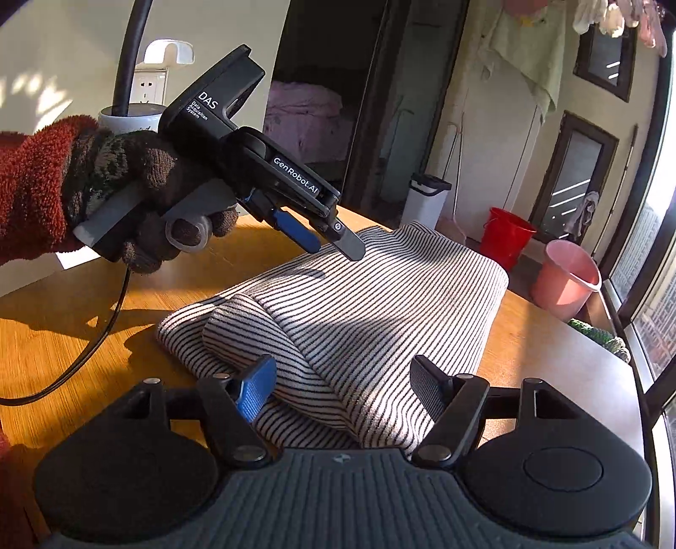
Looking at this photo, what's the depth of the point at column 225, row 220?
8.2 inches
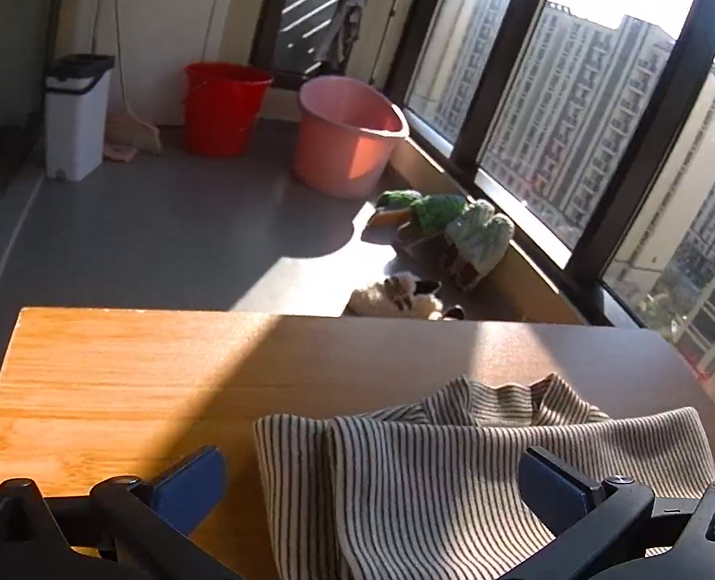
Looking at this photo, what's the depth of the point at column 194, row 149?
69.6 inches
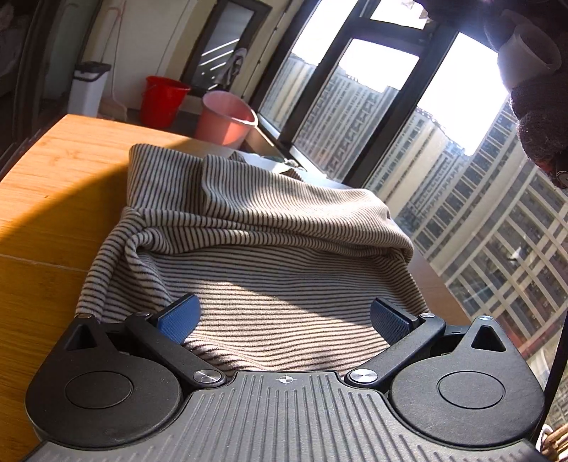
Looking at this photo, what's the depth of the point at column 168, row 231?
6.6 inches
